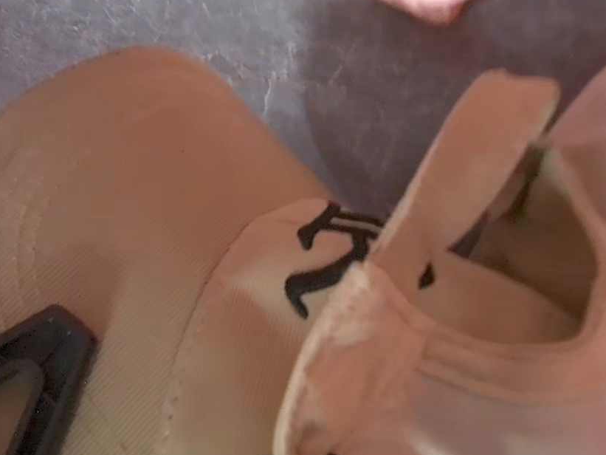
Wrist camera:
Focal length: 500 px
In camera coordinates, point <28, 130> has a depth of 13.7 cm.
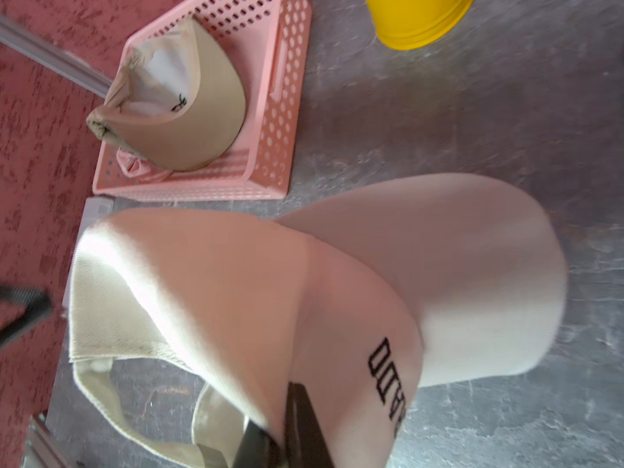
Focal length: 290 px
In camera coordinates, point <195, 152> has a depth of 39.1 cm.
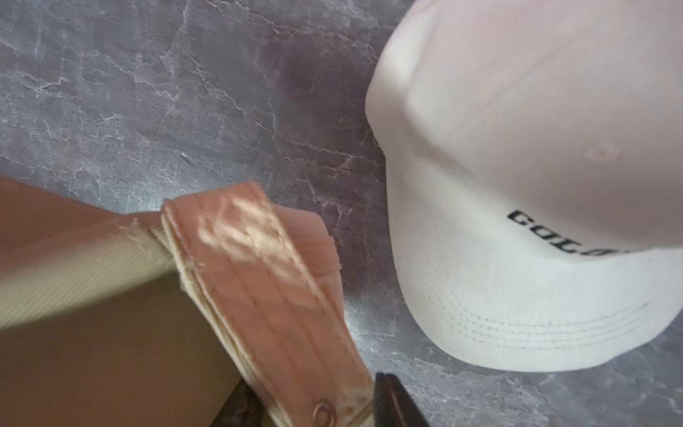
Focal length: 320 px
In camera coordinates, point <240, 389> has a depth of 8.4 cm.
